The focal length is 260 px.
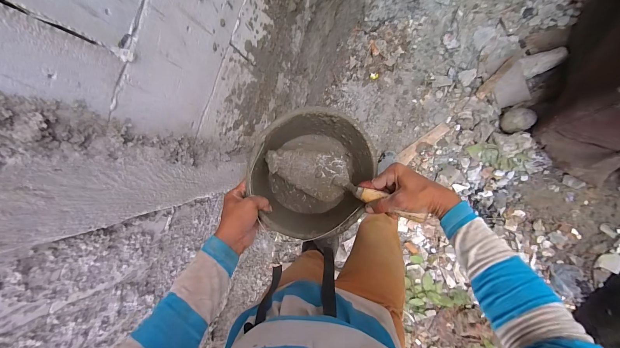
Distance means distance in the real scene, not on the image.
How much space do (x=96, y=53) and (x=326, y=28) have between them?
969 mm

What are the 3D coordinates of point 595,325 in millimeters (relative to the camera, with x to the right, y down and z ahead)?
(1088, 578, 1004)

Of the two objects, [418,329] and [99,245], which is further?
[418,329]

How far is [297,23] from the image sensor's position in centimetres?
77.2

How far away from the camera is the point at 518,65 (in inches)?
43.23

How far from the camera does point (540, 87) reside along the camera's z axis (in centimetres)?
109.3

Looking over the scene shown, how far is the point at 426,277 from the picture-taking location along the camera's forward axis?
3.989 ft

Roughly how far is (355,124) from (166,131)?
0.336 meters

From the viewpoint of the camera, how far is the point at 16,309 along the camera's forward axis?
31.2 centimetres

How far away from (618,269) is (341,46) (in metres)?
1.436

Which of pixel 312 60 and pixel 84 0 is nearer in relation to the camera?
pixel 84 0

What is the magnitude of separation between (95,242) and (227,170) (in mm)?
322

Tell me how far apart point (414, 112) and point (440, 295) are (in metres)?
0.838

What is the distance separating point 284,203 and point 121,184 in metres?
0.324

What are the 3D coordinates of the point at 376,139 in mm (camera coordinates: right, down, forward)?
(313, -163, 1238)

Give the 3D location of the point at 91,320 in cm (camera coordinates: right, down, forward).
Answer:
(-36.3, 24.3, 43.7)

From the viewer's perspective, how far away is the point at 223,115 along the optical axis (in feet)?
1.924

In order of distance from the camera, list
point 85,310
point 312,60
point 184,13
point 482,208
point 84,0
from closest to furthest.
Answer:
point 84,0, point 184,13, point 85,310, point 312,60, point 482,208

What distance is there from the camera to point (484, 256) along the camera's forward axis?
0.366 metres

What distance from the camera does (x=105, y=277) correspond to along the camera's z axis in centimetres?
43.4

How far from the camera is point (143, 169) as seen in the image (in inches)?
15.11

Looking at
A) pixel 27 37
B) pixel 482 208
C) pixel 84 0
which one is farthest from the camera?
pixel 482 208

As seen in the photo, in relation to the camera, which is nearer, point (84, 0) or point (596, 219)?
point (84, 0)
